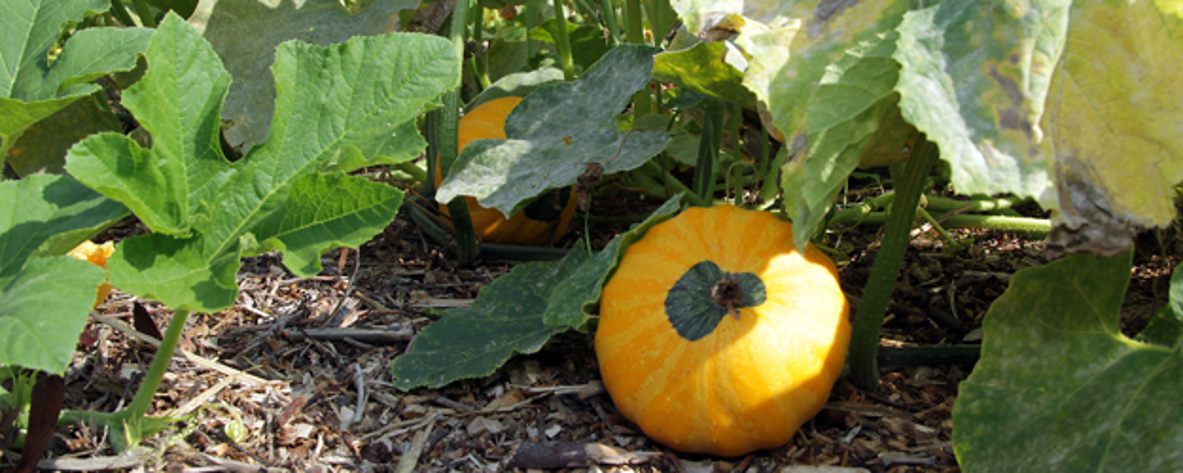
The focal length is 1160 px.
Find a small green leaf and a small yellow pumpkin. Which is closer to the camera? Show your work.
Small green leaf: at (559, 137), depth: about 87.9 cm
Small yellow pumpkin: at (722, 332), depth: about 74.2 cm
Depths: 74.2 < 87.9
Answer: small yellow pumpkin
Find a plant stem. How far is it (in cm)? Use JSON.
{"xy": [886, 267], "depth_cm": 74.2}
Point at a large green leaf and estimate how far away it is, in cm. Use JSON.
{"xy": [275, 173], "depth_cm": 71.7}
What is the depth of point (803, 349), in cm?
73.6
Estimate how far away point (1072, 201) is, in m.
0.601
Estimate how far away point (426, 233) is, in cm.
105.7
